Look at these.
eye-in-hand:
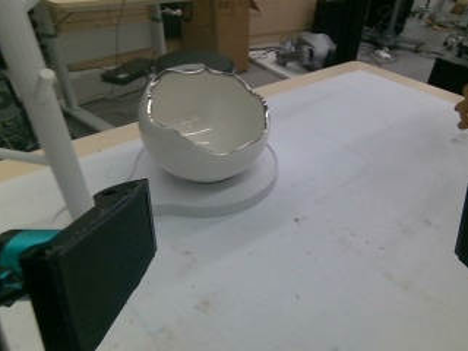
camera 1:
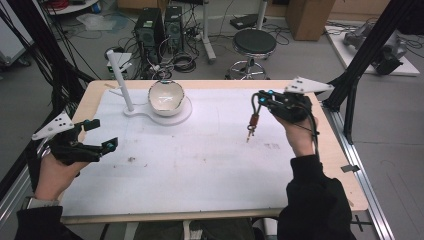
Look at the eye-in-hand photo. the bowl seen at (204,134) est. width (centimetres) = 13
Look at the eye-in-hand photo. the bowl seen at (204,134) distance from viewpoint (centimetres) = 38
